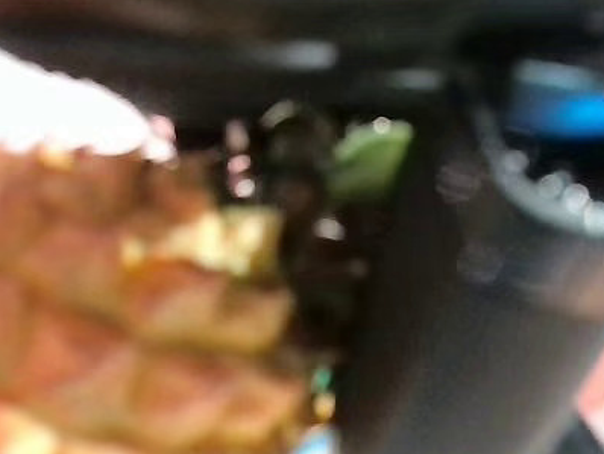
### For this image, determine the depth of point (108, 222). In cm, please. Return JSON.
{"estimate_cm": 8.2}

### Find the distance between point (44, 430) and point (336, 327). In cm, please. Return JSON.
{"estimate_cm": 5.2}

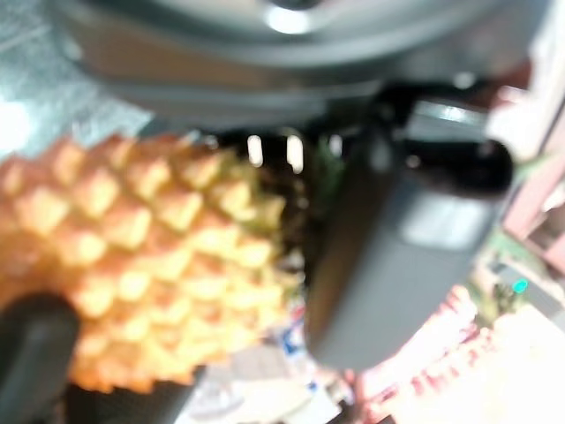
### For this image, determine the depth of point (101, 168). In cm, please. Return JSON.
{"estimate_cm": 9.9}

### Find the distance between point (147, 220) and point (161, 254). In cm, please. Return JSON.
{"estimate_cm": 1.4}

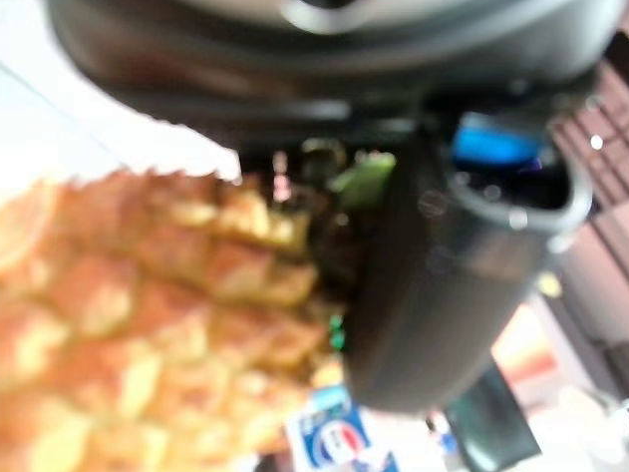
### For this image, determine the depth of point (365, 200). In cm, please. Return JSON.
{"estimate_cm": 9.3}

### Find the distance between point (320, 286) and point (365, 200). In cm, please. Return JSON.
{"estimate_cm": 3.0}

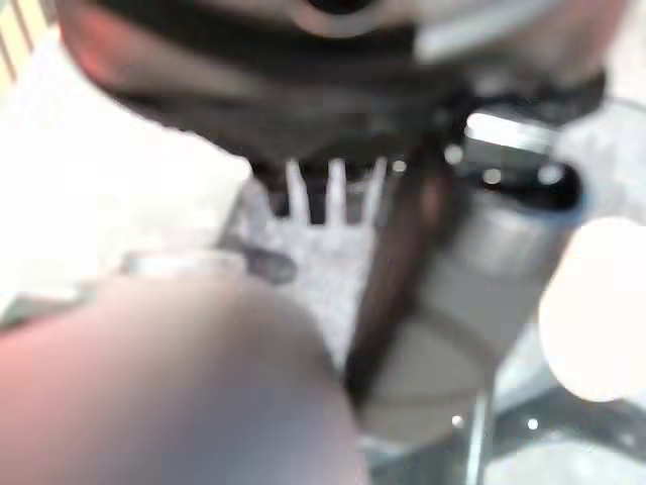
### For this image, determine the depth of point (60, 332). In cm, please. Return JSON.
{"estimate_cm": 9.0}

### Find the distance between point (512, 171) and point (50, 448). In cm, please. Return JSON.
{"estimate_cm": 11.5}

